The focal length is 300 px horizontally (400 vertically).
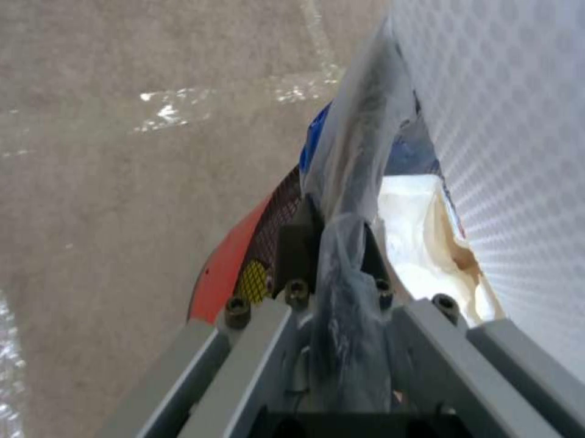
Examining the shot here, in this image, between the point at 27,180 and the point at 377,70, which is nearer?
the point at 377,70

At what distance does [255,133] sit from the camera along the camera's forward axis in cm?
48.1

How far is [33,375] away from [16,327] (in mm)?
40

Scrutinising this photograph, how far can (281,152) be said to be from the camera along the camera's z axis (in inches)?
19.58

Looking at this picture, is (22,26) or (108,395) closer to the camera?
(108,395)

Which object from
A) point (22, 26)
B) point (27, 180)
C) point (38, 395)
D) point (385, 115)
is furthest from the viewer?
point (22, 26)

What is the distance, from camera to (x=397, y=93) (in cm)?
11.7

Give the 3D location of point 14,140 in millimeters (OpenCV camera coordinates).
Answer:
(-307, -64, 328)

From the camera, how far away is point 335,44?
24.64 inches

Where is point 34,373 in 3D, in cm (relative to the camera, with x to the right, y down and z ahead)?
(-25.6, 11.7, 29.4)

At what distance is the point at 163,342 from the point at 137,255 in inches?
3.36

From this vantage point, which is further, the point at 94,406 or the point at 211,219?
the point at 211,219

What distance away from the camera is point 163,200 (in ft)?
1.281

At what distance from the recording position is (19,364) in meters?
0.290

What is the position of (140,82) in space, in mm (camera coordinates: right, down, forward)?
(-209, -141, 410)

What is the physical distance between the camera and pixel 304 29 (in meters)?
0.592

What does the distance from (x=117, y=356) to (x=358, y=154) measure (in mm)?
338

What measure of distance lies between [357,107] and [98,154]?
0.364 m

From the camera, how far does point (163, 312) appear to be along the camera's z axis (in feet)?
1.182

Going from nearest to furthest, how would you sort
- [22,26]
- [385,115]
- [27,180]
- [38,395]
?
1. [385,115]
2. [38,395]
3. [27,180]
4. [22,26]

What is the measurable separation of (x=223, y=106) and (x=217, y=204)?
0.408 feet

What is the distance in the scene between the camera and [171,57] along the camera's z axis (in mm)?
441

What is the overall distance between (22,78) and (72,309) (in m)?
0.213
